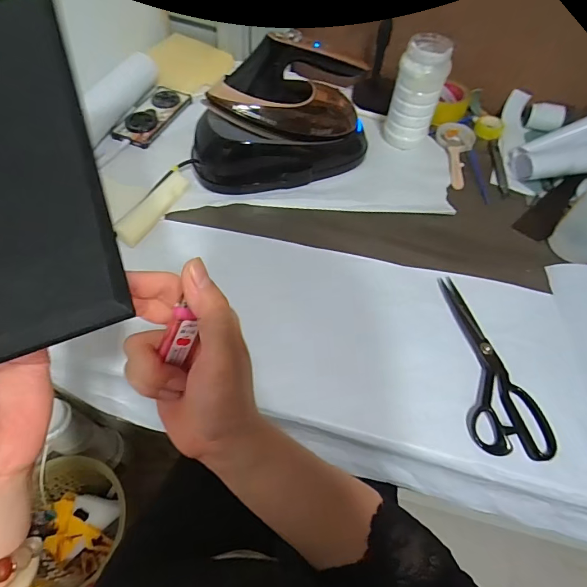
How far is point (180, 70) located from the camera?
0.876m

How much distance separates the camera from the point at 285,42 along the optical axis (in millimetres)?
555

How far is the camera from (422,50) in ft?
2.067

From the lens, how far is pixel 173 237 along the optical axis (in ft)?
1.957

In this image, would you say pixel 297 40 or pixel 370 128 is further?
pixel 370 128

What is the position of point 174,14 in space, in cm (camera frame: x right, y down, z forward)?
(-26.2, -61.1, 87.2)

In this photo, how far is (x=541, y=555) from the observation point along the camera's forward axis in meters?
1.000

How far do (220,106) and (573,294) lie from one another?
0.593 m

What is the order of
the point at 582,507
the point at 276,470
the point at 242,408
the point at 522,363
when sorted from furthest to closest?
the point at 522,363 > the point at 582,507 > the point at 276,470 > the point at 242,408

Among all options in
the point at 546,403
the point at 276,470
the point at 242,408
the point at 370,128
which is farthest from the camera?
the point at 370,128

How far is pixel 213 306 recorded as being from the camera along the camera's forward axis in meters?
0.213

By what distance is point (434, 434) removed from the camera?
472 millimetres

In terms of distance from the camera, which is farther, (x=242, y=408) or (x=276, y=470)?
(x=276, y=470)

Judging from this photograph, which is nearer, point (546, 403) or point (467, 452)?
point (467, 452)

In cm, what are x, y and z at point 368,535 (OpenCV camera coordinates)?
(5.6, 18.0, 29.6)

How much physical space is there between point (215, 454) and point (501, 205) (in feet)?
2.009

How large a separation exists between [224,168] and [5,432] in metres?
0.512

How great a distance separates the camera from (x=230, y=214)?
663mm

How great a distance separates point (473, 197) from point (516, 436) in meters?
0.396

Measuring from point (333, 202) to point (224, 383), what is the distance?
19.82 inches

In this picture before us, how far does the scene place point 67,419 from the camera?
2.526 ft

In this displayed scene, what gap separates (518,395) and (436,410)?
0.098 metres

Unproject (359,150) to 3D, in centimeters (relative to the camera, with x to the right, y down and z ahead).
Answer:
(11.6, -25.2, 70.1)
